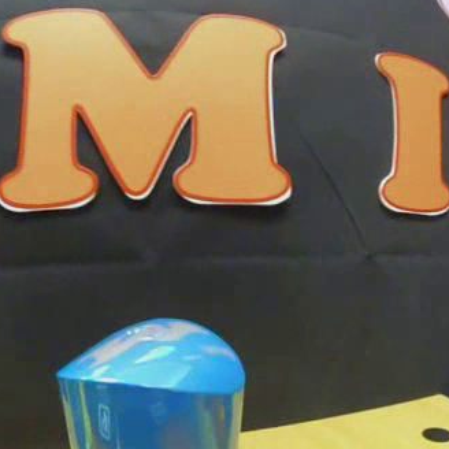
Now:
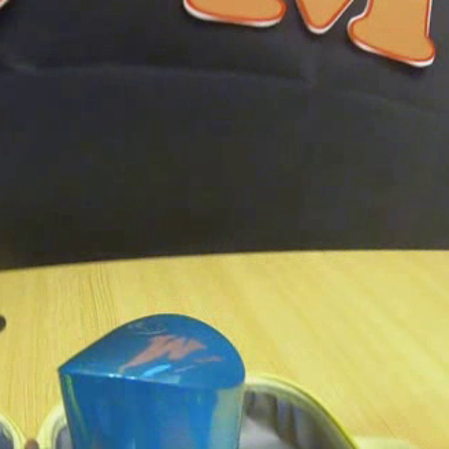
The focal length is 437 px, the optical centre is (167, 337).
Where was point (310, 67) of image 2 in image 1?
[143, 242]
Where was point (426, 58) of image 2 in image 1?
[280, 191]
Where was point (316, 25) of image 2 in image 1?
[135, 190]
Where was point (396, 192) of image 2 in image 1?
[290, 355]
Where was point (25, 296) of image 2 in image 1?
out of view
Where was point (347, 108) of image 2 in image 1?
[201, 278]
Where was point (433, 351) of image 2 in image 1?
out of view
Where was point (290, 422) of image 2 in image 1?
out of view
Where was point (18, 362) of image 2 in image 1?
out of view
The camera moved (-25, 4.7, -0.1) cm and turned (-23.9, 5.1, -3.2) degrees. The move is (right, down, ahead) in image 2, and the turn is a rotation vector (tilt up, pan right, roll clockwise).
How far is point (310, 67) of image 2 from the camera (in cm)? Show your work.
Match in image 1: (143, 242)
Lens distortion: too large to triangulate
Depth by eye ≈ 45.5 cm
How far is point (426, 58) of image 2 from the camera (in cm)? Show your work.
Match in image 1: (280, 191)
Lens distortion: too large to triangulate
Depth by eye ≈ 44.1 cm
